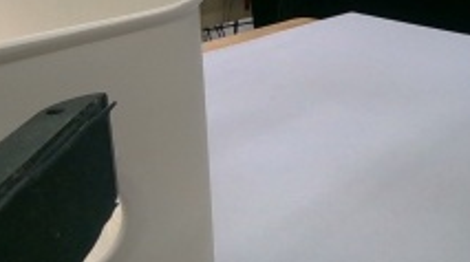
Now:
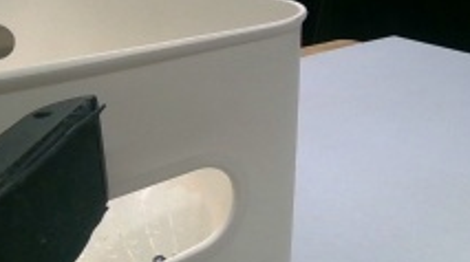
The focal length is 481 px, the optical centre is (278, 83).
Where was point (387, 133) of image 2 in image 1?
[339, 114]
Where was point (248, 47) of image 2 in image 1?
[115, 40]
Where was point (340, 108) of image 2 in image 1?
[292, 91]
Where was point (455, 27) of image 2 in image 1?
[416, 0]
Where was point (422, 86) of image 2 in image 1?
[377, 64]
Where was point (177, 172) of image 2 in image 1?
hidden
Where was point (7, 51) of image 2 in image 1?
out of view
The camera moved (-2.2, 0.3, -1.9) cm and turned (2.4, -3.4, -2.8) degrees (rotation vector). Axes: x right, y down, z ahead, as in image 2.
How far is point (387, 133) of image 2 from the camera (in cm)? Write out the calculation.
In image 1: (339, 114)
Lens distortion: small
Corrected for the turn = (339, 114) rotated by (-2.4, 3.4, 2.8) degrees = (366, 138)
Shift in x = 366 - 387 = -21 px
Pixels from centre = 366 - 278 = 88 px
Depth = (focal length * move right - pixels from centre * move ahead) / shift = (481 * (-2.2) - 88 * (-1.9)) / (-21) = (-1058.2 - (-167.2)) / (-21) = -891 / (-21) = 42.4 cm
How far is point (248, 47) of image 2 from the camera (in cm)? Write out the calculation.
In image 1: (115, 40)
Lens distortion: small
Corrected for the turn = (115, 40) rotated by (-2.4, 3.4, 2.8) degrees = (148, 54)
Shift in x = 148 - 248 = -100 px
Pixels from centre = 148 - 278 = -130 px
Depth = (focal length * move right - pixels from centre * move ahead) / shift = (481 * (-2.2) - (-130) * (-1.9)) / (-100) = (-1058.2 - 247) / (-100) = -1305.2 / (-100) = 13.1 cm
